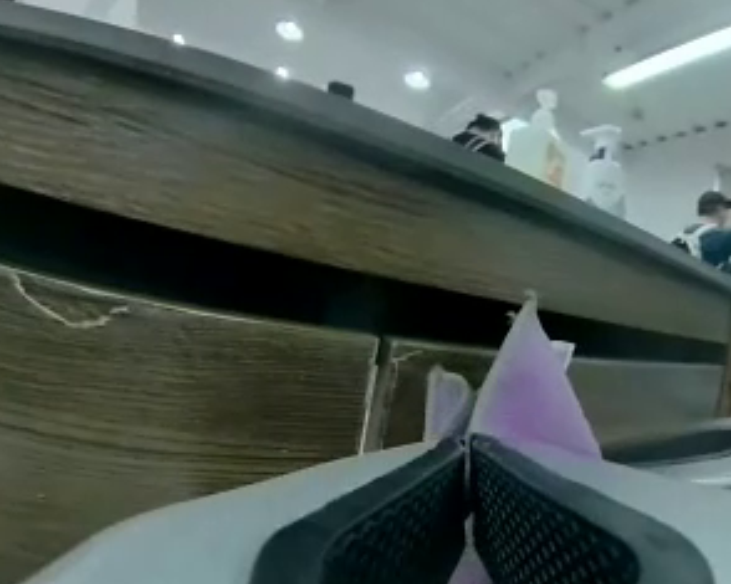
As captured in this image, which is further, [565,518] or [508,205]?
[508,205]

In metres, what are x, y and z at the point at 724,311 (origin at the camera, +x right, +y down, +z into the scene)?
(0.350, 0.030, 0.268)

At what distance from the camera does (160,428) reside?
145mm

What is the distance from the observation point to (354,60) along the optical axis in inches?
121.06

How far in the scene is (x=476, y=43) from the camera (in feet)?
9.016

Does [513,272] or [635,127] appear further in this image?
[635,127]

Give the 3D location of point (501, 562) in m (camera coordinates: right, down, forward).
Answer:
(0.031, 0.070, 0.082)

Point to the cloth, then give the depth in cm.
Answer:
(525, 383), 14.8 cm

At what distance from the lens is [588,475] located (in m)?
0.075

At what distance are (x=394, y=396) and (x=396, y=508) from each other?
9.3cm

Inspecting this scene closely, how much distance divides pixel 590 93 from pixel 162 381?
3937mm

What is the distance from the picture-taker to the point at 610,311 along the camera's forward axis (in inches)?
8.18

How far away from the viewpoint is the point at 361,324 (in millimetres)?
169

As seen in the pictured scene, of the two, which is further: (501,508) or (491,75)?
(491,75)

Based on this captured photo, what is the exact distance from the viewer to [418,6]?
2496 millimetres

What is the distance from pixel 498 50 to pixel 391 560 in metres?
3.610

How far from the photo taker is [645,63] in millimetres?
1818
